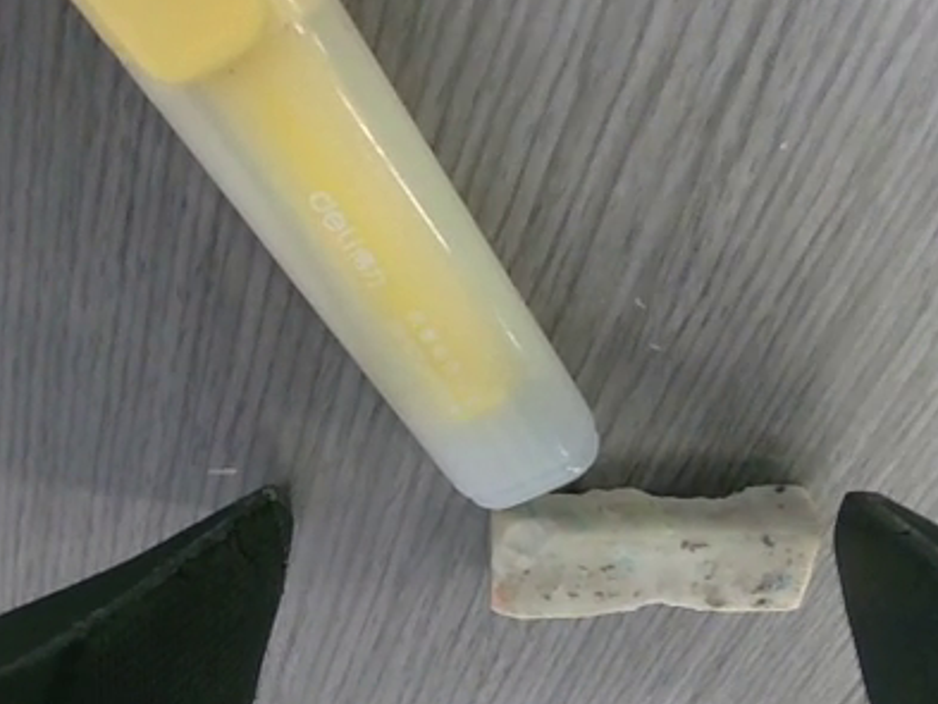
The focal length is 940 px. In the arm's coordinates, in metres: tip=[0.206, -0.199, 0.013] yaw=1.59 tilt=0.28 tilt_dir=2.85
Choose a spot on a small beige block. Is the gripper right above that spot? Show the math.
Small beige block: at (657, 552)
Going straight down, the gripper lands at: (568, 501)
Offset right in the picture ≈ 0.014 m
Offset up in the picture ≈ -0.007 m
Picture right, in the arm's axes = (cos(yaw), sin(yaw)) = (cos(1.59), sin(1.59)) = (-0.019, 1.000)
Picture up, in the arm's axes = (-sin(yaw), cos(yaw)) = (-1.000, -0.019)
Move = offset right * picture right + offset up * picture up = 0.014 * (-0.019, 1.000) + (-0.007) * (-1.000, -0.019) = (0.007, 0.014) m
New position = tip + move = (0.206, -0.199) + (0.007, 0.014) = (0.213, -0.185) m
Length of the move = sqrt(0.007^2 + 0.014^2) = 0.016 m
Lined up (within 0.02 m)? 0.016 < 0.02, so yes
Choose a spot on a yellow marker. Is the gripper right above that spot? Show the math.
Yellow marker: at (304, 144)
Going straight down, the gripper lands at: (568, 501)
Offset right in the picture ≈ -0.030 m
Offset up in the picture ≈ 0.064 m
Picture right, in the arm's axes = (cos(yaw), sin(yaw)) = (cos(1.59), sin(1.59)) = (-0.019, 1.000)
Picture up, in the arm's axes = (-sin(yaw), cos(yaw)) = (-1.000, -0.019)
Move = offset right * picture right + offset up * picture up = -0.030 * (-0.019, 1.000) + 0.064 * (-1.000, -0.019) = (-0.063, -0.031) m
New position = tip + move = (0.206, -0.199) + (-0.063, -0.031) = (0.143, -0.230) m
Length of the move = sqrt((-0.063)^2 + (-0.031)^2) = 0.070 m
Lined up (within 0.02 m)? 0.070 >= 0.02, so no
